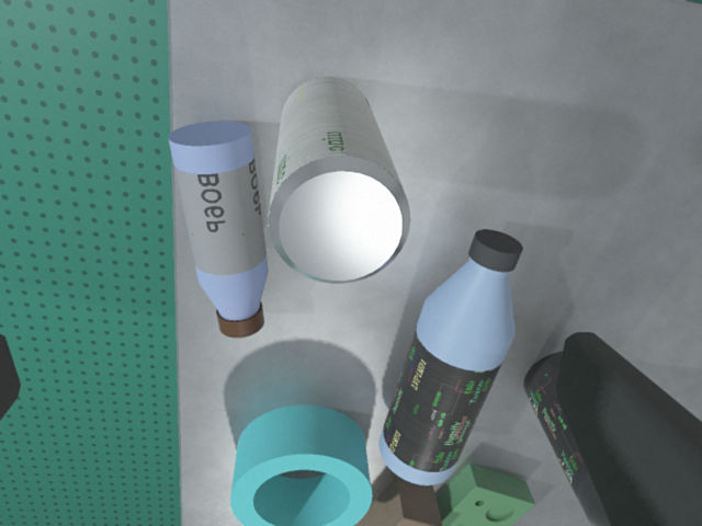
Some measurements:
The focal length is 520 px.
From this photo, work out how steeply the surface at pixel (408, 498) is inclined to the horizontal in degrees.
90
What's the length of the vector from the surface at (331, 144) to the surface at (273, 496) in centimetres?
35.6
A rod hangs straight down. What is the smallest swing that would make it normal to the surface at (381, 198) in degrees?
0
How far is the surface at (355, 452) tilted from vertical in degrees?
0
